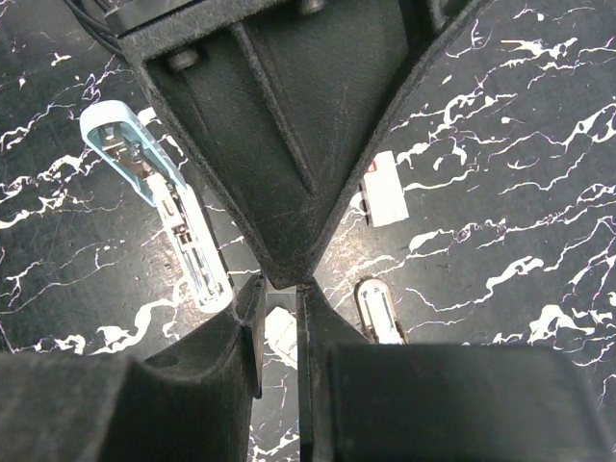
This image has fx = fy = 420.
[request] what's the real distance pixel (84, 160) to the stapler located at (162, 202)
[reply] 9.2 cm
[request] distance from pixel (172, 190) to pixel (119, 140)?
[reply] 7.6 cm
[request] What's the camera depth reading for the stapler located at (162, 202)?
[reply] 29.1 cm
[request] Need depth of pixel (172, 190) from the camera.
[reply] 30.3 cm
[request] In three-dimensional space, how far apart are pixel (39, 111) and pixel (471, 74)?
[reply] 34.9 cm
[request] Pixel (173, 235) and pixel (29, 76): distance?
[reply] 17.6 cm
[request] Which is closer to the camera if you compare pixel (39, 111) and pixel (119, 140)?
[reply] pixel (119, 140)
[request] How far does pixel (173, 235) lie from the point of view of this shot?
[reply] 30.5 cm
